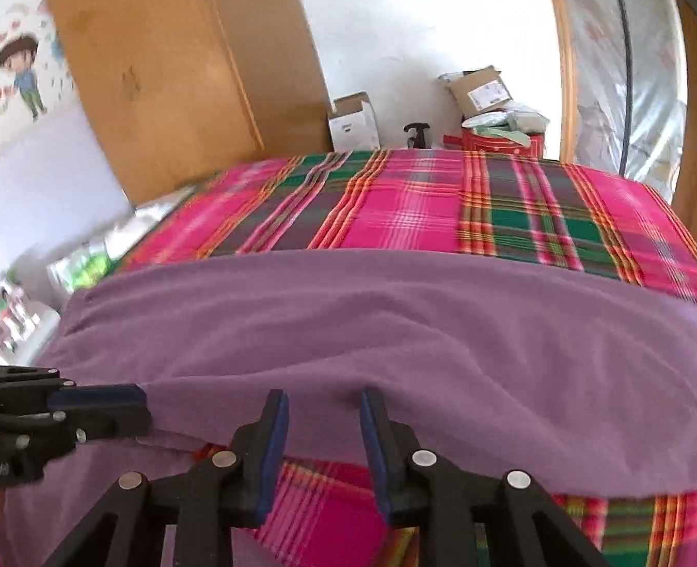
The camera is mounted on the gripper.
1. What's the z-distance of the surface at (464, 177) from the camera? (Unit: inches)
Looking through the camera, the surface at (464, 177) is about 13.4 inches away.
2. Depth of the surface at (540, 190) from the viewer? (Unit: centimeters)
Seen from the camera, the surface at (540, 190) lies at a depth of 29.7 centimeters.
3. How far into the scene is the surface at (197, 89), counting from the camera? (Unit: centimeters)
The surface at (197, 89) appears at a camera distance of 72.3 centimeters.
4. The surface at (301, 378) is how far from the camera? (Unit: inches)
The distance between the lens and the surface at (301, 378) is 5.8 inches.
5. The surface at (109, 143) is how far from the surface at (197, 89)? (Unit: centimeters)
The surface at (109, 143) lies at a distance from the surface at (197, 89) of about 59.4 centimeters.
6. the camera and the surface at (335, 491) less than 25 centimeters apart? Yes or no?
yes
